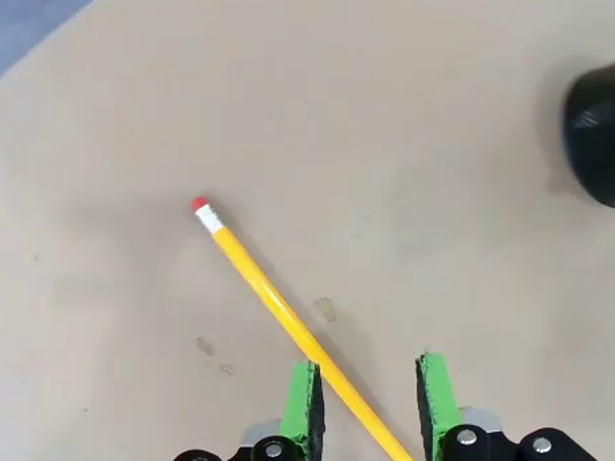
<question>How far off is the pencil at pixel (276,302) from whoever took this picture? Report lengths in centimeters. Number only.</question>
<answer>21.3</answer>
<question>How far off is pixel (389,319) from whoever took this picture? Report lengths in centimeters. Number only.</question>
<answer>22.4</answer>
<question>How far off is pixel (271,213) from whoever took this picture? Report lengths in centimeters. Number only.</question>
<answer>21.7</answer>
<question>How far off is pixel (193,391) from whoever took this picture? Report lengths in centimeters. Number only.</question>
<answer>21.6</answer>
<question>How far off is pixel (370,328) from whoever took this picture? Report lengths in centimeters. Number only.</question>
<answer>22.3</answer>
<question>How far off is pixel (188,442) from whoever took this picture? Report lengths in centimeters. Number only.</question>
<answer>21.6</answer>
